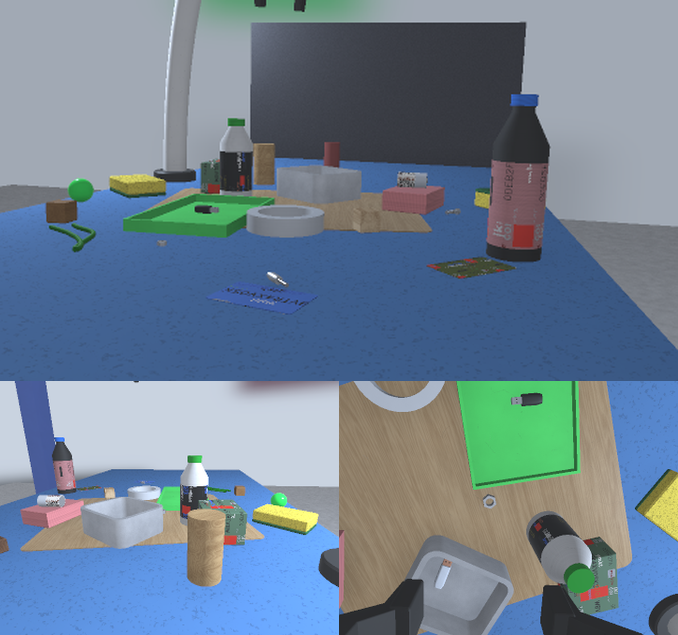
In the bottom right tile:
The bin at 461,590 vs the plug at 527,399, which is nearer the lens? plug
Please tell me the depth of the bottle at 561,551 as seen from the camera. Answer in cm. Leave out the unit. 39.9
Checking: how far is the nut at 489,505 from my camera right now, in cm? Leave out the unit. 47.8
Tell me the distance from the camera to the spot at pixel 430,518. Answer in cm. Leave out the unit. 47.5
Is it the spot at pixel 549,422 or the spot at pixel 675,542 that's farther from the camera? spot at pixel 675,542
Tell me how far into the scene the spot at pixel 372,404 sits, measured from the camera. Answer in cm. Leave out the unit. 41.9
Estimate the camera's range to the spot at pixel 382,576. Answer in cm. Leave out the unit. 49.0
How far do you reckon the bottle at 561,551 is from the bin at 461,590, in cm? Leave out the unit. 18.8
